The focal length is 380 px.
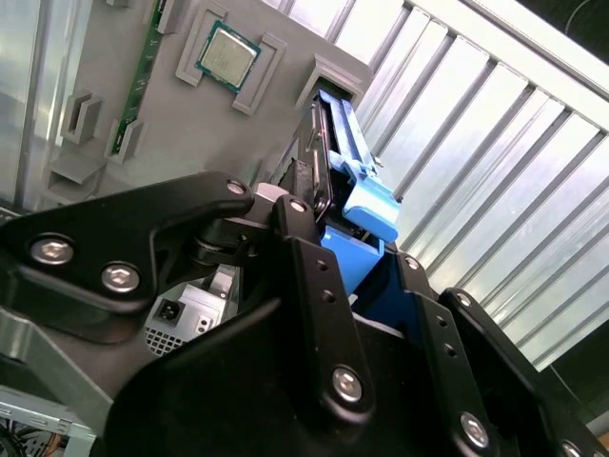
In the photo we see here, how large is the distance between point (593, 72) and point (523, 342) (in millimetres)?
298

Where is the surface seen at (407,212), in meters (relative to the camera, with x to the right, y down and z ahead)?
(0.099, -0.013, 0.358)

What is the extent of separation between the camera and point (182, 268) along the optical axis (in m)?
0.10

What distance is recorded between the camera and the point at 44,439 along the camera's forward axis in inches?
19.35

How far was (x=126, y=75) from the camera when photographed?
0.968 ft

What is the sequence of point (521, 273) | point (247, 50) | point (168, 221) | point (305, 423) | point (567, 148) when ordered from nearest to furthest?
1. point (305, 423)
2. point (168, 221)
3. point (247, 50)
4. point (567, 148)
5. point (521, 273)

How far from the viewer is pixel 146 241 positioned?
0.08m

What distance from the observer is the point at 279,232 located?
0.10 metres

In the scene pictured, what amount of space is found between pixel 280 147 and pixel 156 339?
0.21 meters

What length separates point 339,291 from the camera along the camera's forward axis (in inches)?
3.32

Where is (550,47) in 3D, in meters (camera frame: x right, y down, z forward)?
(0.187, -0.136, 0.282)

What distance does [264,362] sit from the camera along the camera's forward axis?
0.07 m

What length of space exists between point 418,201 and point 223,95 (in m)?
0.20

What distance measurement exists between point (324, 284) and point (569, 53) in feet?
1.03

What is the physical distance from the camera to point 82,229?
2.82 inches

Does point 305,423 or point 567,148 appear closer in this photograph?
point 305,423

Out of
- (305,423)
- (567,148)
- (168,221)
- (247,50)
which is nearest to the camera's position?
(305,423)

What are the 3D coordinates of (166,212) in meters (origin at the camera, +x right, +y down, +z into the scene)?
(-0.032, -0.003, 0.087)

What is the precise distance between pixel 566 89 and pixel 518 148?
0.05 meters

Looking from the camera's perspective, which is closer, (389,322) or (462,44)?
(389,322)

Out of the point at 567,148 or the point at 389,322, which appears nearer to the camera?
the point at 389,322

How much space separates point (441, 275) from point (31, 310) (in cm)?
38.4

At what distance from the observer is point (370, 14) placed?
0.907 ft
